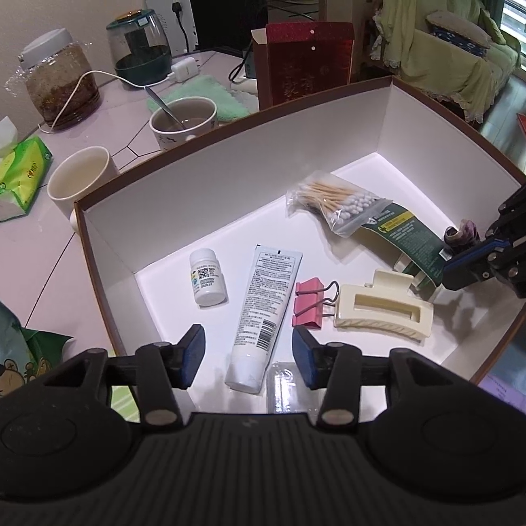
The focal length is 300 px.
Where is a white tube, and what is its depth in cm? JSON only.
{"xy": [274, 269], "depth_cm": 27.1}
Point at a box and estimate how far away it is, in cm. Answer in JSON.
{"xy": [213, 192], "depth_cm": 25.7}
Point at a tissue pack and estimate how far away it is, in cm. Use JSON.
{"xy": [7, 196], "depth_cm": 32.4}
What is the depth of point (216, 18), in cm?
67.7
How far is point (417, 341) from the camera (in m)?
0.228
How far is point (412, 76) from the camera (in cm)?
140.1
